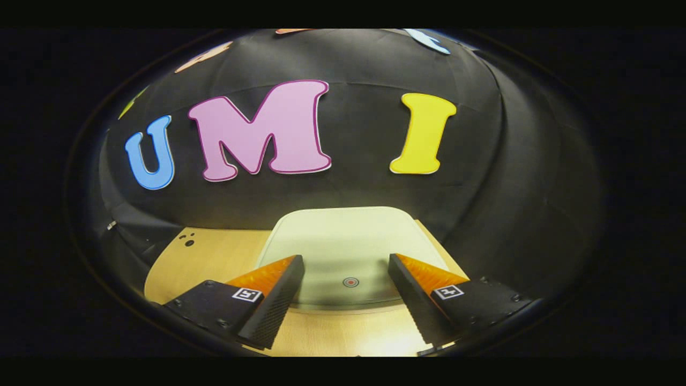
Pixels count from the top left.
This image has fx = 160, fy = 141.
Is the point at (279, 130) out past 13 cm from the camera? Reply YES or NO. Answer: YES.
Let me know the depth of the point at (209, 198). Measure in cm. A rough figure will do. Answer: 40
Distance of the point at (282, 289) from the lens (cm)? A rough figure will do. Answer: 9
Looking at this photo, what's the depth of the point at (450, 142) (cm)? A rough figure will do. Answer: 36
